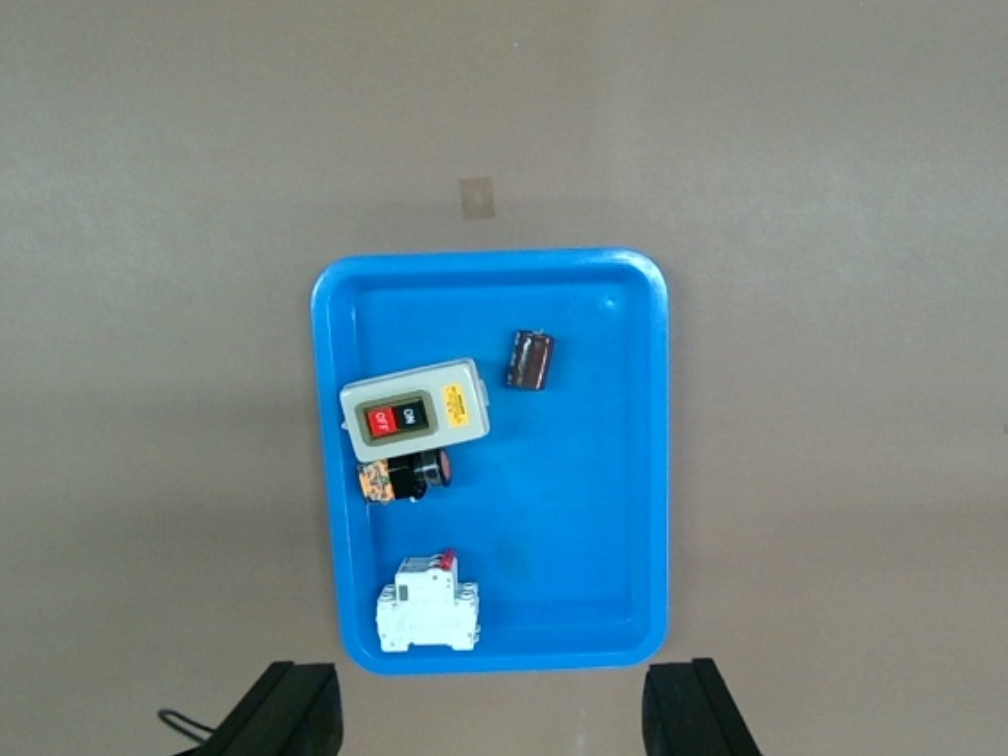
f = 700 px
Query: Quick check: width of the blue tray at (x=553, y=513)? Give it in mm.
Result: approx. 261mm
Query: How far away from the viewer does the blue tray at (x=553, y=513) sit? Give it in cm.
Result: approx. 57.2cm
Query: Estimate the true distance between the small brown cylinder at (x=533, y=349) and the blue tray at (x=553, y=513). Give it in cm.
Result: approx. 13.9cm
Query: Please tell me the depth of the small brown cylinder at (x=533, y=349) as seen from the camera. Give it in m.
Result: approx. 0.522m
